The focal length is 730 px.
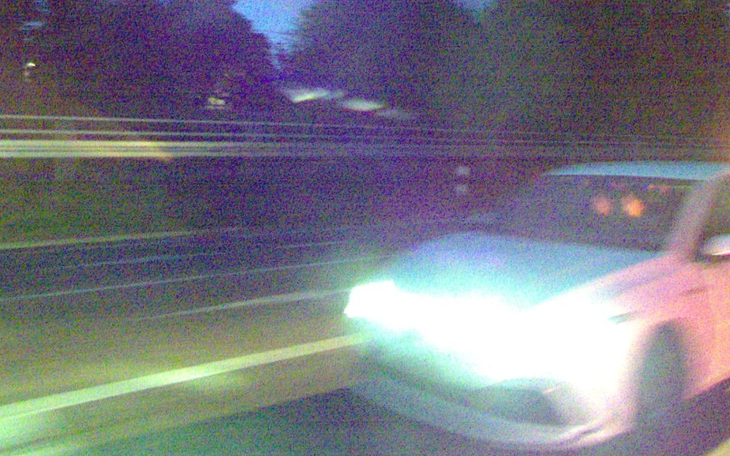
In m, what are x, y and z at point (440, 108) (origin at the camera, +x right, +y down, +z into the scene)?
(2.53, -3.87, 24.18)

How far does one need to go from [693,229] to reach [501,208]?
1.38 m

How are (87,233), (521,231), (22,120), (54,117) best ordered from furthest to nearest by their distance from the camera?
(22,120), (54,117), (87,233), (521,231)

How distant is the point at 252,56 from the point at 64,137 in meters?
27.1

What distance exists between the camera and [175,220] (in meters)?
13.5

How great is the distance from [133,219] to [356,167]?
8912 mm

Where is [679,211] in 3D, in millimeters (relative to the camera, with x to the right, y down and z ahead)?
(1951, -100, 4506)

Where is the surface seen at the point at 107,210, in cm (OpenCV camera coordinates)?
(-462, -31, 1321)

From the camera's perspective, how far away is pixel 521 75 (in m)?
27.8

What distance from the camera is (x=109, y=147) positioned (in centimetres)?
1408

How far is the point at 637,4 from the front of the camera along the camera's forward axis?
31.7 m

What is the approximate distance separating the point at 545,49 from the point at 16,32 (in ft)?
84.5

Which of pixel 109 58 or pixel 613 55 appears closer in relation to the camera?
pixel 109 58

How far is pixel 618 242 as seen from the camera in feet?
13.8

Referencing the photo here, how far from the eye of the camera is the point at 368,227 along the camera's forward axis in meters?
14.9

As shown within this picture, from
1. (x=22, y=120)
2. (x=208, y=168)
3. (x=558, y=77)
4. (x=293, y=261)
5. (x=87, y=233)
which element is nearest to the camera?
(x=293, y=261)

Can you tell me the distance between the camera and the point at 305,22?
4670 cm

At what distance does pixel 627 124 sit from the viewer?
31102mm

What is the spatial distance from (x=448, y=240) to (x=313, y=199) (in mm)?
11407

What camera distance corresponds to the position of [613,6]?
3114 cm

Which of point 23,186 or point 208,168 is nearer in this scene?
point 23,186

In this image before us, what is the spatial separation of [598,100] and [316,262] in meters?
22.9

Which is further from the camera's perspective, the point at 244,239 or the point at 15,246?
the point at 244,239
